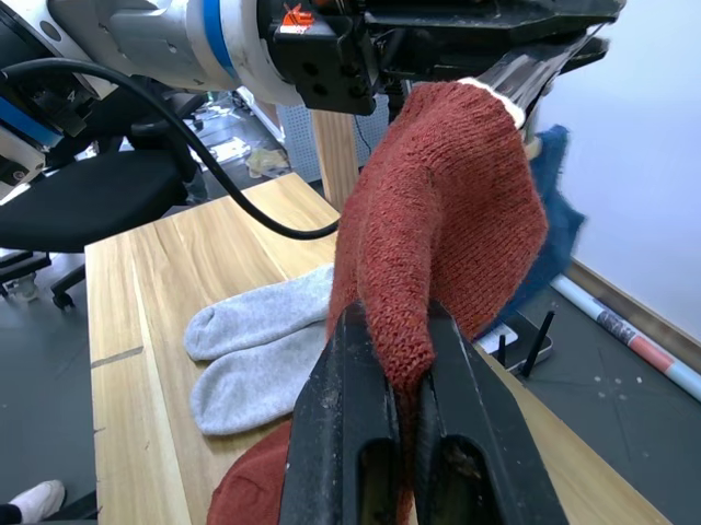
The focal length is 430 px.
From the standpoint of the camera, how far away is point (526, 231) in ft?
0.34

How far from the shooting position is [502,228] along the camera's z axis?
102 mm

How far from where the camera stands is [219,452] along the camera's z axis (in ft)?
1.00

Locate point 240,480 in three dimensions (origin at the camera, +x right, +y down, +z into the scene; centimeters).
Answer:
(-7.0, 14.0, 26.9)

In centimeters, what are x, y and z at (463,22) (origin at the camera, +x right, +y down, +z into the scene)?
(3.5, -7.4, 13.3)

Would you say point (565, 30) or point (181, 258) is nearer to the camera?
point (565, 30)

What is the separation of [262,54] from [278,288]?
0.906 ft

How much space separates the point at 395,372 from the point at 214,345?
1.095 feet

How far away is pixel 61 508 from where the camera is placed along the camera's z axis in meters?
0.96

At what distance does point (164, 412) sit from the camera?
33.5cm

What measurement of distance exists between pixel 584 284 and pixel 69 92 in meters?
1.33

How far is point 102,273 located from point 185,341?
0.18 m

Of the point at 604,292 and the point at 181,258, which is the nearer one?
the point at 181,258

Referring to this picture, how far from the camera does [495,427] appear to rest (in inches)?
2.37

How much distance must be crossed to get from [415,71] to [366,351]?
0.14 meters

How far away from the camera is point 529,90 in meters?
0.12

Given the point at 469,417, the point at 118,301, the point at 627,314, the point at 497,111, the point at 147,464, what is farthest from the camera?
the point at 627,314

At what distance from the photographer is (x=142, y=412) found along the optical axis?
1.106 ft

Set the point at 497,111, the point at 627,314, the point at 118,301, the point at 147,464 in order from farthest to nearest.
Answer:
the point at 627,314
the point at 118,301
the point at 147,464
the point at 497,111

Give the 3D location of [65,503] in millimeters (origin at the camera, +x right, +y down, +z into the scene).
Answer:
(-661, 565, 979)

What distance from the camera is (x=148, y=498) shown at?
28.5 centimetres

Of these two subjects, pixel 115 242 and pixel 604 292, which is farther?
pixel 604 292

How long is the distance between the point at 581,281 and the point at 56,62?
134.5cm
